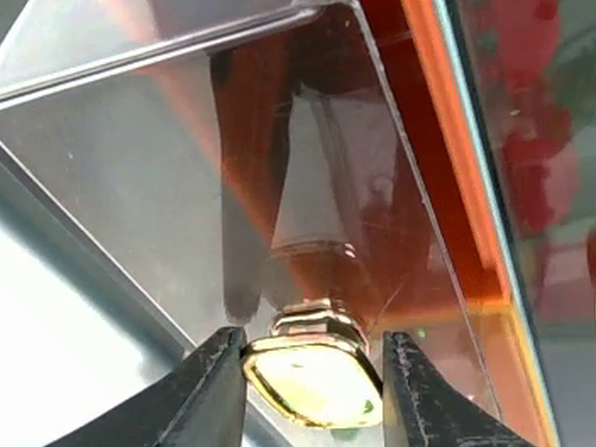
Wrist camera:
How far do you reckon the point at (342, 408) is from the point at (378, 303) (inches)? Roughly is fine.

Close to 1 inch.

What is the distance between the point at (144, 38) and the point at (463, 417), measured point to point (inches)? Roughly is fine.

Straight line: 3 inches.

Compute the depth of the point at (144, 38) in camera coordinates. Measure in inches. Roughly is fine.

The depth is 4 inches.

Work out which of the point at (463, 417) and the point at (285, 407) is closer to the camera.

the point at (463, 417)

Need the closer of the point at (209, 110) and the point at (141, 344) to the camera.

The nearer one is the point at (209, 110).

